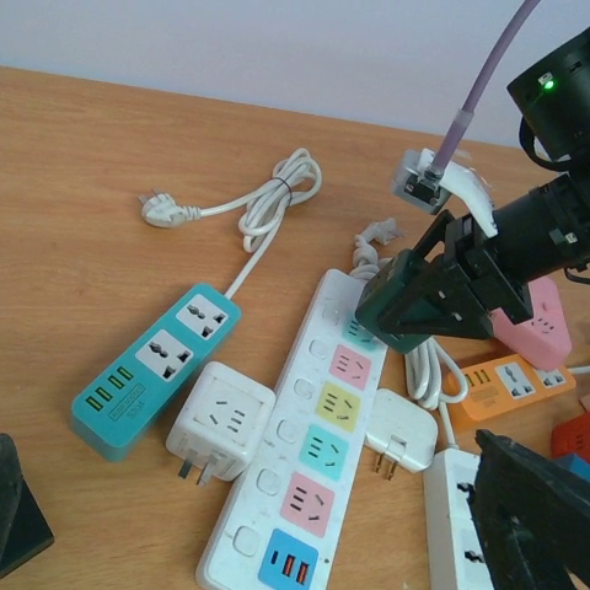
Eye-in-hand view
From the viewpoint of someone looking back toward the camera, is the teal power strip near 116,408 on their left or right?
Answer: Right
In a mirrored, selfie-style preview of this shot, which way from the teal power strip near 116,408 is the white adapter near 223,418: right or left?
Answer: Left
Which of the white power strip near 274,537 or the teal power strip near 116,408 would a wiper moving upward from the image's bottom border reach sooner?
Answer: The white power strip
